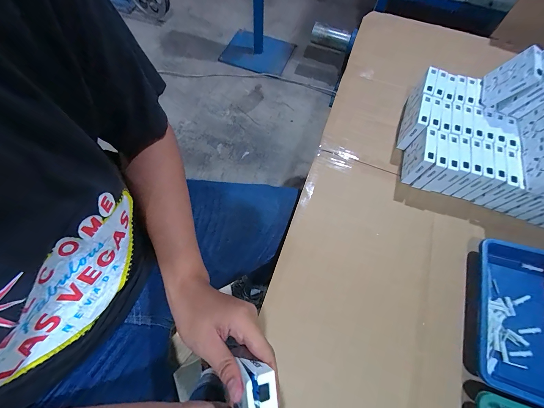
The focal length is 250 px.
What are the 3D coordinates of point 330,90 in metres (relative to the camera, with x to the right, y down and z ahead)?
(0.382, -0.739, 1.646)

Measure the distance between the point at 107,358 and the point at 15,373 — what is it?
0.325ft

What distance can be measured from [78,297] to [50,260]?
6.3 centimetres

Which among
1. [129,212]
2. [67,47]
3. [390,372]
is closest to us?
[67,47]

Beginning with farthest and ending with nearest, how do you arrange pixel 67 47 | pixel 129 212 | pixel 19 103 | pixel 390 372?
pixel 390 372, pixel 129 212, pixel 67 47, pixel 19 103

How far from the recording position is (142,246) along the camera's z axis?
1.183 ft

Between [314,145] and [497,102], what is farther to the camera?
[314,145]

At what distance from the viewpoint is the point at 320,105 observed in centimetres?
165.6

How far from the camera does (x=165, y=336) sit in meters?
0.393

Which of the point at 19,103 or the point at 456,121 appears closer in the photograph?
the point at 19,103

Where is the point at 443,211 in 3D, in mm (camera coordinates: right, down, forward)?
(353, 16, 521)

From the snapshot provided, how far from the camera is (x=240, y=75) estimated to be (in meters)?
1.733

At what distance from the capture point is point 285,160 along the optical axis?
145.5cm

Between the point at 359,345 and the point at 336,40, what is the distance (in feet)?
5.629

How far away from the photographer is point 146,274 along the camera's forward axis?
365 mm

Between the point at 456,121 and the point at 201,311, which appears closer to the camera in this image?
the point at 201,311

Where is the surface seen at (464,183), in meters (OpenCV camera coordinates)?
(0.376, -0.039, 0.492)

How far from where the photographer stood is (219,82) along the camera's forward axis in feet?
5.629

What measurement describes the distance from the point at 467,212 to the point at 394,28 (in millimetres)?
664

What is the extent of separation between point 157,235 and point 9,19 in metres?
0.237

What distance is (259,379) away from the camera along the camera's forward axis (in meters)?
0.224

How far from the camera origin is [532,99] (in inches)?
18.96

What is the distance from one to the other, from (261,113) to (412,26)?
92.4cm
